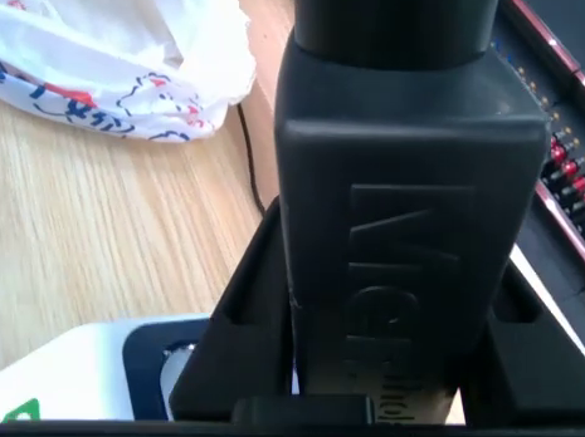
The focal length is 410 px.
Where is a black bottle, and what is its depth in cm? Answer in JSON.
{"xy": [410, 114], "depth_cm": 5.1}
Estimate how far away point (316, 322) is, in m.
0.07
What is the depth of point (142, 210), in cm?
27.1
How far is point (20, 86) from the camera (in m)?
0.22
